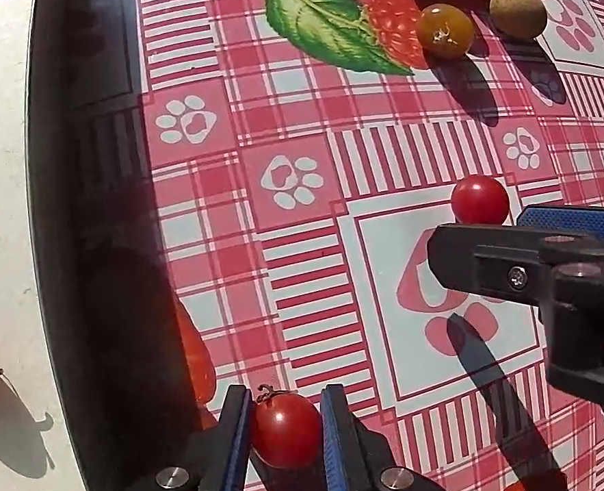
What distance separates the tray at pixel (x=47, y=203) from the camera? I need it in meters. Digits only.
0.097
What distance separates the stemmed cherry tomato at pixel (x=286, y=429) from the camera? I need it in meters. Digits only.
0.105
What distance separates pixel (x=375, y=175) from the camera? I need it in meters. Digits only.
0.140
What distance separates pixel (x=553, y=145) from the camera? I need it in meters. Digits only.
0.158
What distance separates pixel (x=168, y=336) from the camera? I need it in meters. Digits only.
0.121
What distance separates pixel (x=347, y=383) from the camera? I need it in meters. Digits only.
0.128
